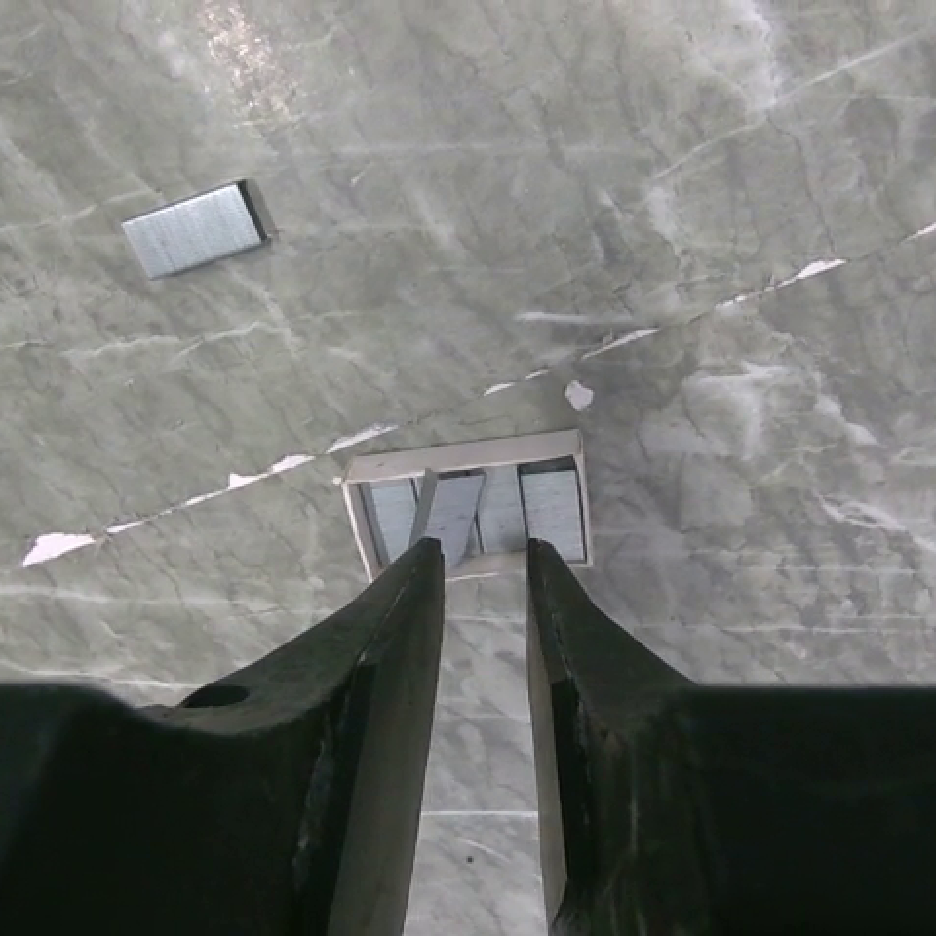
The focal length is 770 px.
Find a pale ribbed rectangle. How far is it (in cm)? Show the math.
Location: (213, 225)
Edge pixels: (184, 201), (205, 262)
Apparent span = sqrt((205 - 184)^2 + (262 - 201)^2) = 65 px
Real span: about 1.2 cm
Distance from the camera = focal length * real span / apparent span = 770 * 1.2 / 65 = 14.2 cm
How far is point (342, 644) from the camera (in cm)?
9.3
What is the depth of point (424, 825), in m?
0.242
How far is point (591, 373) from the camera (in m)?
0.171
